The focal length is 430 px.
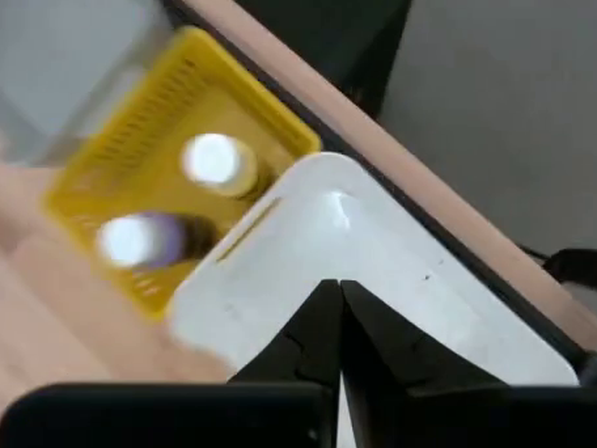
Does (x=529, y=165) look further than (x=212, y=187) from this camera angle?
Yes

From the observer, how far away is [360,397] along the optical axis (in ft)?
0.27

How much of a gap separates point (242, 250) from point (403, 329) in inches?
7.99

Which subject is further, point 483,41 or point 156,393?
point 483,41

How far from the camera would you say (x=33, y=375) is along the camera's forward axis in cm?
33.4

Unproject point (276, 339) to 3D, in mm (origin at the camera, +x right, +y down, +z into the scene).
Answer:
(-4, 20, 72)

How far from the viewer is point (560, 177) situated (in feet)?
3.65

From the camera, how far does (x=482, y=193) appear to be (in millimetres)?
1132

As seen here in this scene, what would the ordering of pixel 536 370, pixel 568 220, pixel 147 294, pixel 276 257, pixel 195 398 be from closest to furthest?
pixel 195 398
pixel 536 370
pixel 147 294
pixel 276 257
pixel 568 220

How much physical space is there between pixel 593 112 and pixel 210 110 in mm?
1177

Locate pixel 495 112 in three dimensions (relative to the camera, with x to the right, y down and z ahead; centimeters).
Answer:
(52.9, -30.0, 113.4)

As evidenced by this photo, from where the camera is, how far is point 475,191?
1.13m

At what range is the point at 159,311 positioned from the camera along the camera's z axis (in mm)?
267

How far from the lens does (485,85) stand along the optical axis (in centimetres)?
113.9

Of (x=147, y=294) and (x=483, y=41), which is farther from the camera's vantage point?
(x=483, y=41)

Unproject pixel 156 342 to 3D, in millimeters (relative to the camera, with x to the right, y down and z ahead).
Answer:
(-108, 90, 323)

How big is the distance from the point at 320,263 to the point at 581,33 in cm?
122.0

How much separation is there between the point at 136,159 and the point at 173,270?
3.38 inches

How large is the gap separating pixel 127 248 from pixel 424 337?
0.18 m

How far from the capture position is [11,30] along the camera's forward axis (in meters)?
0.34

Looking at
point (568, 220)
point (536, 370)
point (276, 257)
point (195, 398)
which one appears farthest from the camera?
point (568, 220)

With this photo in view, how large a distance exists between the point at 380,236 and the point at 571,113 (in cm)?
109.3

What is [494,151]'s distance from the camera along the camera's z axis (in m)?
1.13
